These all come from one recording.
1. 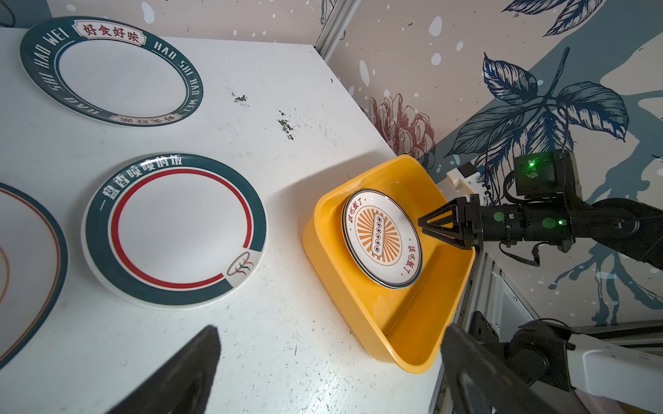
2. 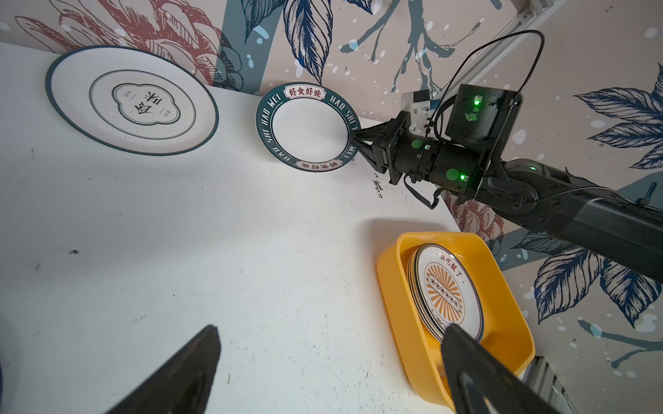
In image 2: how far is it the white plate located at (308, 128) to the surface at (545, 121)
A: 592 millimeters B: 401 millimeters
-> A
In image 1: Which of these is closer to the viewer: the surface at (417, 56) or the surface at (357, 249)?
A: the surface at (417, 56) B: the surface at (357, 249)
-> B
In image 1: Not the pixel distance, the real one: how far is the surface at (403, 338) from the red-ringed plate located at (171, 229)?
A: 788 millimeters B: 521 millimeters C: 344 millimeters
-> C
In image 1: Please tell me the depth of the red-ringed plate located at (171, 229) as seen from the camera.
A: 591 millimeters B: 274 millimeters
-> B
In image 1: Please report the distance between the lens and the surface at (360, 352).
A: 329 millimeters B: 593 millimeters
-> A
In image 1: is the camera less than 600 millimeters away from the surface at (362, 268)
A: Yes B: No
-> A
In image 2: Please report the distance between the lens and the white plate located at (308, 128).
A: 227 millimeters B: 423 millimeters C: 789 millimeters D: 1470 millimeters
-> B
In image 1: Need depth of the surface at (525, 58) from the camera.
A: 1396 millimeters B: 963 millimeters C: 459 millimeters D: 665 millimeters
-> C
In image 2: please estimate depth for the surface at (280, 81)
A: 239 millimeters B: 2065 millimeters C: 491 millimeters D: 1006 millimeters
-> C
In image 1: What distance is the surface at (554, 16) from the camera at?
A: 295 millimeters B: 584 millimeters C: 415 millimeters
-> C
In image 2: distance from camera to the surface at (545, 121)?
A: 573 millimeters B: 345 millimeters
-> A
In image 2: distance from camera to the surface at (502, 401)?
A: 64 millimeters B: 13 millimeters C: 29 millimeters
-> A
